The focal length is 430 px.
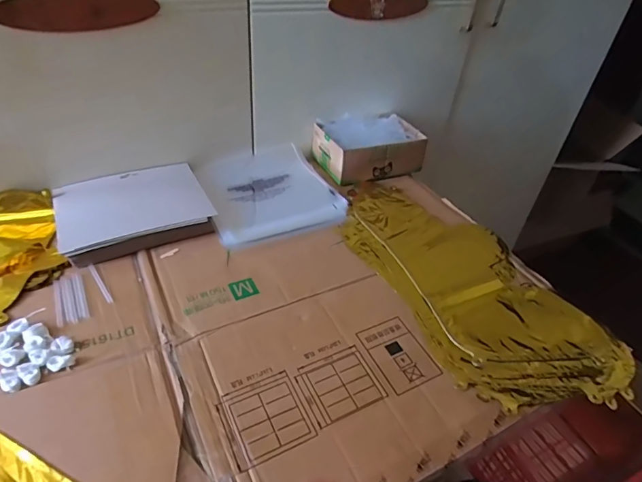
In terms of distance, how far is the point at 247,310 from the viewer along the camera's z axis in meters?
0.544

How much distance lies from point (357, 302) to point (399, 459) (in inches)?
7.87

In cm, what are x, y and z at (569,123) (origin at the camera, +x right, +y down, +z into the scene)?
(74.6, -35.2, 128.5)

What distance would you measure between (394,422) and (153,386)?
25.9cm

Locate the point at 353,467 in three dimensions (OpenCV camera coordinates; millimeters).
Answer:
(32, 218, 413)

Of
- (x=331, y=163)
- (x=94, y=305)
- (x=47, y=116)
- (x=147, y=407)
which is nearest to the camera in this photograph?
(x=147, y=407)

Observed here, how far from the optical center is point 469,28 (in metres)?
0.868

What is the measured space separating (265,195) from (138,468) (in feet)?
1.501

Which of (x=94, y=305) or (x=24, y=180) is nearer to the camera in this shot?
(x=94, y=305)

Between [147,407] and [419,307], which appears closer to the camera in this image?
[147,407]

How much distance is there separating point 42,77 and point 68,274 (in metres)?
0.282

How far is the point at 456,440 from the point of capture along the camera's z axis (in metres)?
0.445

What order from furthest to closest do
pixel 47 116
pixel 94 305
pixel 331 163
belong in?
1. pixel 331 163
2. pixel 47 116
3. pixel 94 305

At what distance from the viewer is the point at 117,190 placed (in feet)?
2.220

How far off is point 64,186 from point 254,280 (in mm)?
366

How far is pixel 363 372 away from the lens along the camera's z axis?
49.3cm

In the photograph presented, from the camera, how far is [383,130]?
0.853 meters

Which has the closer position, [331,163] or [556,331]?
[556,331]

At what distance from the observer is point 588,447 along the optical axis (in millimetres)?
876

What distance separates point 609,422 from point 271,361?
752 millimetres

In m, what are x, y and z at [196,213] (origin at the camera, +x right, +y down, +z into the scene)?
(-0.189, -0.042, 0.651)

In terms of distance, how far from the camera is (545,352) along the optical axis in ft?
1.799

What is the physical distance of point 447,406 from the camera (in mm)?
472
